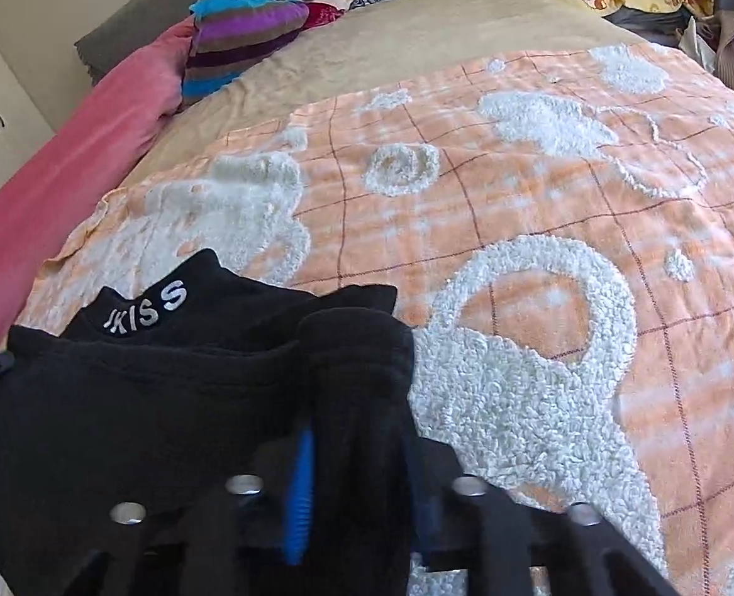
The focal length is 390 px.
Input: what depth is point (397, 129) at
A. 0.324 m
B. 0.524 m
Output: A.
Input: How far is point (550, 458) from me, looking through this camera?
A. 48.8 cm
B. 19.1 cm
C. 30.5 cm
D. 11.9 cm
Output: D.
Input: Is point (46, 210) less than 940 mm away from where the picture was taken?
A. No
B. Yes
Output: B.
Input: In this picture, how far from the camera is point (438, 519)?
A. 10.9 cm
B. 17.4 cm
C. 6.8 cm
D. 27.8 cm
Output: C.
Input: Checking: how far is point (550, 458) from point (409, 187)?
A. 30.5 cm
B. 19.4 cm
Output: B.
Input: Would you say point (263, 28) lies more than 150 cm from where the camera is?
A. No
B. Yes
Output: A.
